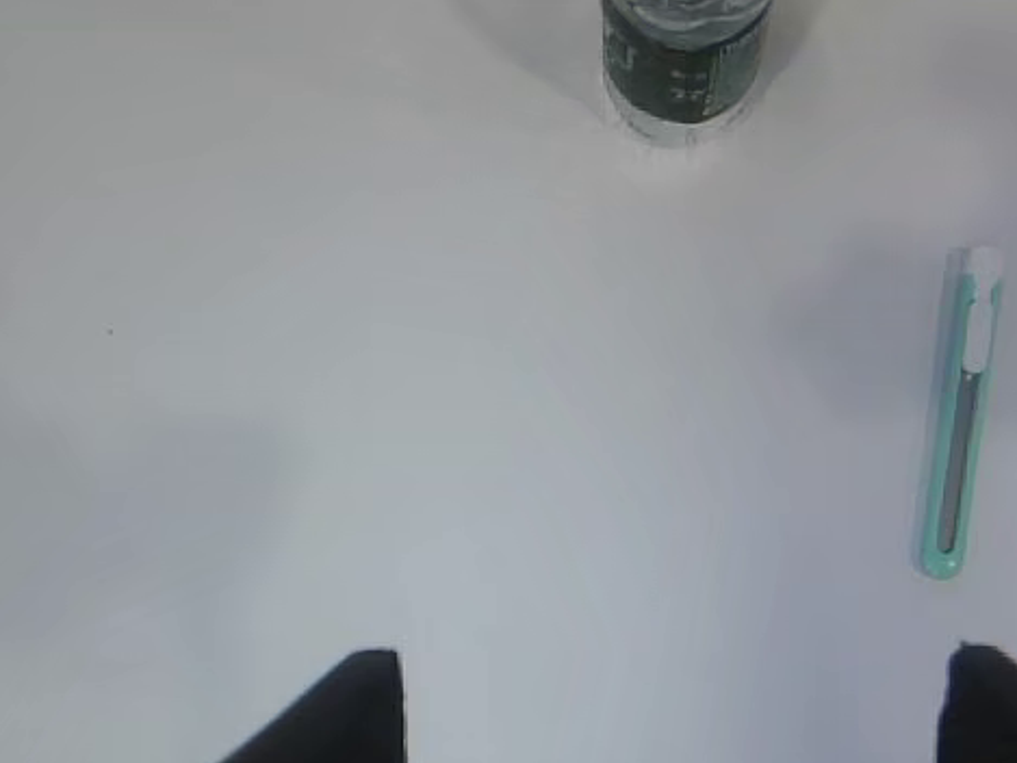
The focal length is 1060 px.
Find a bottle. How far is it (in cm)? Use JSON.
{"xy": [681, 18], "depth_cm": 33.7}
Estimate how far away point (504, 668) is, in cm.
39.1
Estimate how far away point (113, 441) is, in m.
0.403
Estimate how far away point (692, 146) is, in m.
0.427
